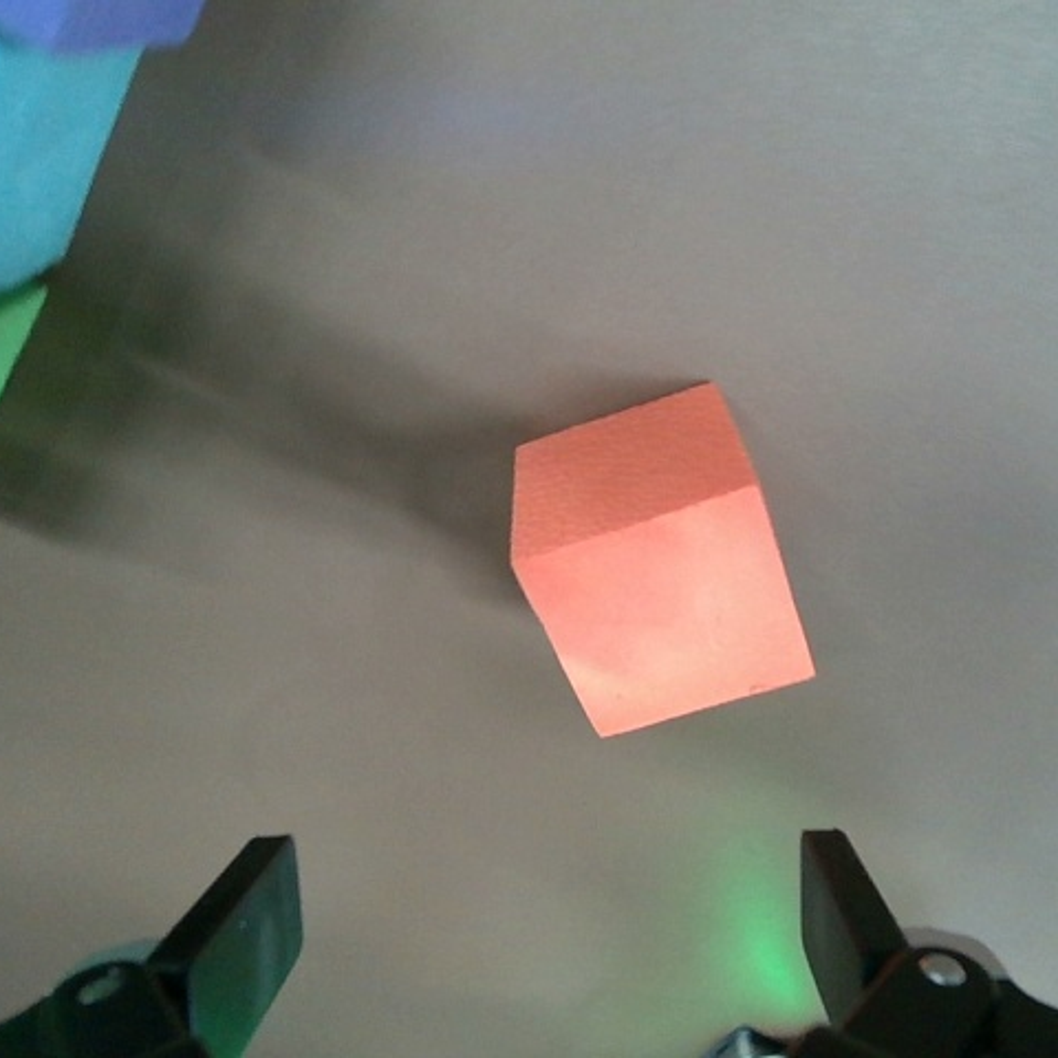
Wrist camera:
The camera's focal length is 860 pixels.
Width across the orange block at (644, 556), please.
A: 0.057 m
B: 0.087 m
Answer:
A
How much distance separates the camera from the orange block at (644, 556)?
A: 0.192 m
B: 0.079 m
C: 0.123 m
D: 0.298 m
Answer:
A
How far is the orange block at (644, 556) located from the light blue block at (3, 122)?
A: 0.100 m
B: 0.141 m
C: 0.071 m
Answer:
B
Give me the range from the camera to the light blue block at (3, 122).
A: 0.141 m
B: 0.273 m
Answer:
A
